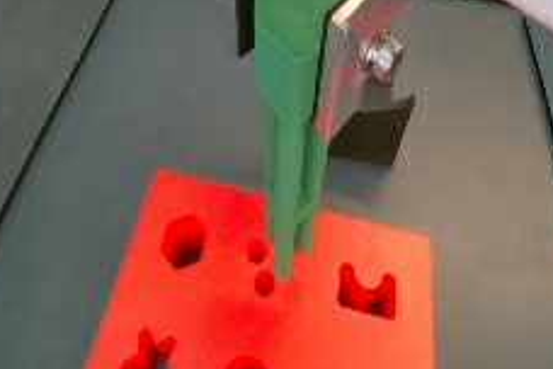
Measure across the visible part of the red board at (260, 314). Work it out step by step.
Actual span ≈ 23.2 cm
Edges: (105, 314), (430, 314)
Span in pixels = 430 - 105 = 325 px
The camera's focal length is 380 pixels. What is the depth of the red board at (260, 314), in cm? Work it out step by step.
Distance from the camera = focal length · actual span / span in pixels = 380 · 23.2 / 325 = 27.1 cm
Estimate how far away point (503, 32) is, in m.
0.478
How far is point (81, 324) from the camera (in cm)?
31.5
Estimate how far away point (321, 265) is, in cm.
28.6
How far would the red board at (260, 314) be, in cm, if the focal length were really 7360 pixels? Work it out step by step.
Distance from the camera = focal length · actual span / span in pixels = 7360 · 23.2 / 325 = 525.4 cm
